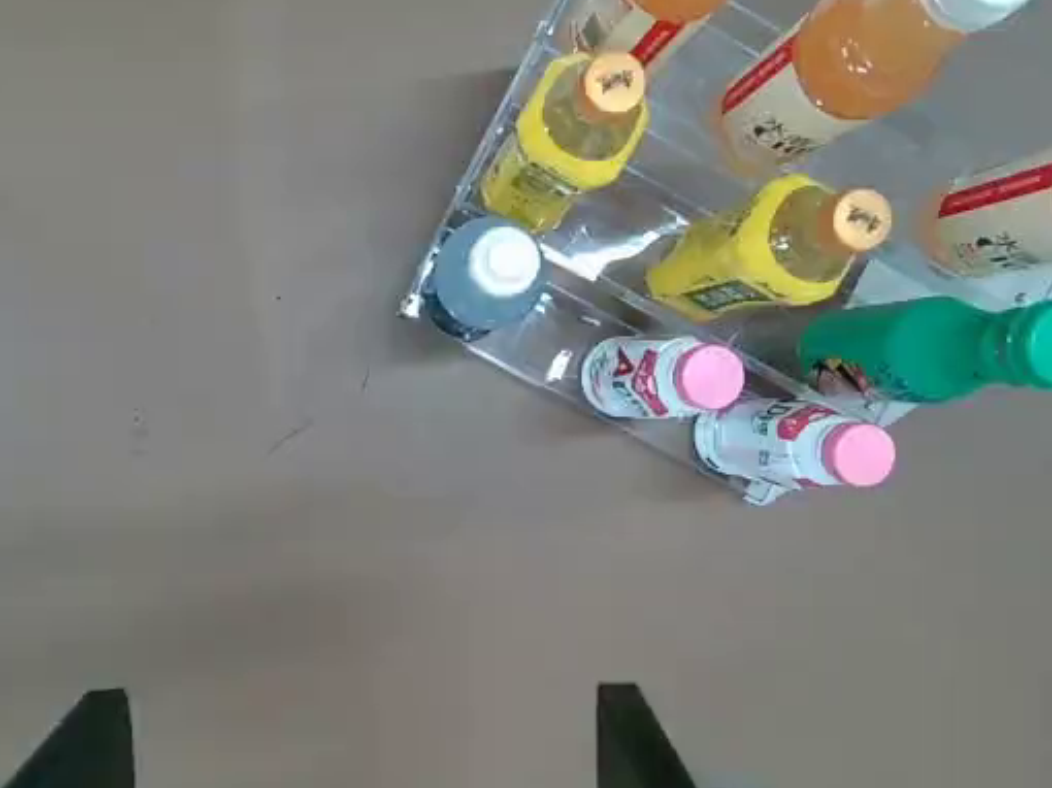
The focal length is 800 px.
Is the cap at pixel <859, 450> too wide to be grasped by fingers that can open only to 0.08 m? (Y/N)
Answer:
N
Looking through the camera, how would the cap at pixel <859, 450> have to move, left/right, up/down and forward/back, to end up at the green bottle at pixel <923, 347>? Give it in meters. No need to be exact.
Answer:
right by 0.02 m; up by 0.06 m; back by 0.03 m
